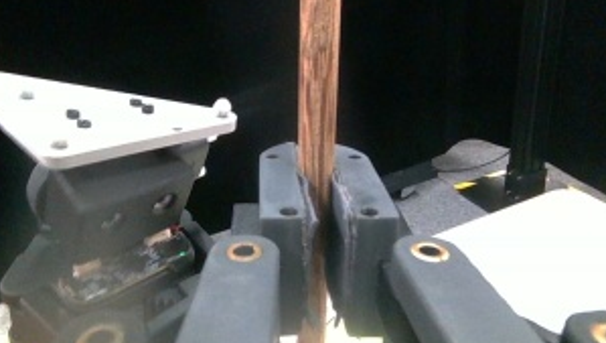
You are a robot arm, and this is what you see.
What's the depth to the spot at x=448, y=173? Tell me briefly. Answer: It's about 1.71 m away.
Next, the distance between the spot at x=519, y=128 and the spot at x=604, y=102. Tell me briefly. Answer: The distance is about 0.28 m.
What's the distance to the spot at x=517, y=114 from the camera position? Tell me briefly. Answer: 1.52 m.
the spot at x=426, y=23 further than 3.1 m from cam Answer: no
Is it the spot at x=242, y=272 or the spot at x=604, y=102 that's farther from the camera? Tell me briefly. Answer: The spot at x=604, y=102 is the farther one.
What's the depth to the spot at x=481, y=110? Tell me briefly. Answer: I'd say 1.65 m.
